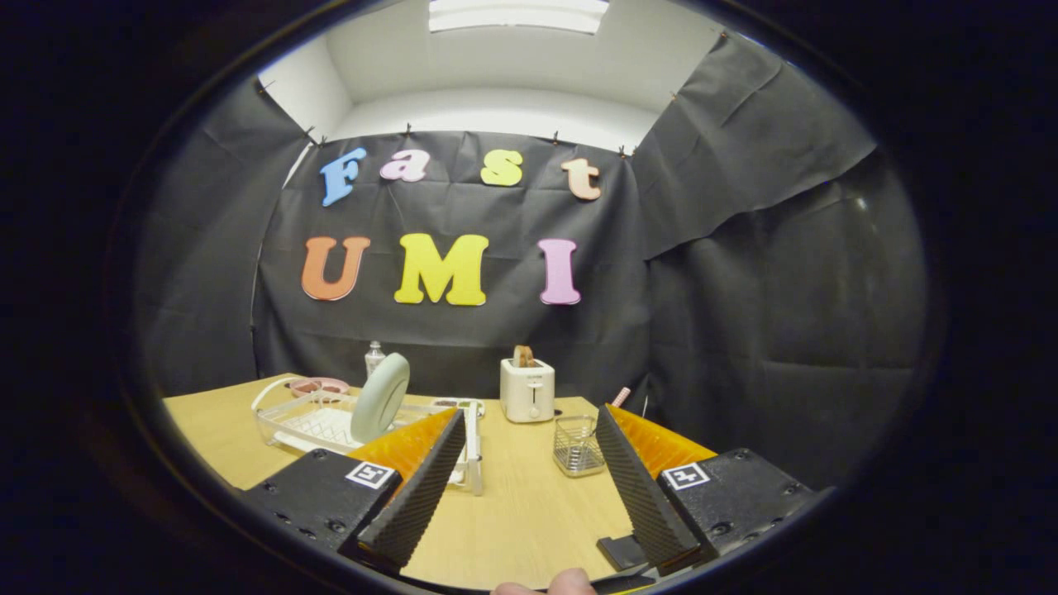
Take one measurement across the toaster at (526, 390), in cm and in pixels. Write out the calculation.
Actual size ≈ 13.8 cm
Edge pixels: (500, 390), (554, 390)
Size in the image = 554 − 500 = 54 px
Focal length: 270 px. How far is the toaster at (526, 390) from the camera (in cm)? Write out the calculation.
Distance from the camera = focal length × actual size / size in the image = 270 × 13.8 / 54 = 69.0 cm
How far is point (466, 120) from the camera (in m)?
1.126
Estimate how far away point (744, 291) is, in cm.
56.6
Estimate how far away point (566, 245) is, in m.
1.118
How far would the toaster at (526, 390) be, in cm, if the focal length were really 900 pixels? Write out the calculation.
Distance from the camera = focal length × actual size / size in the image = 900 × 13.8 / 54 = 230.0 cm
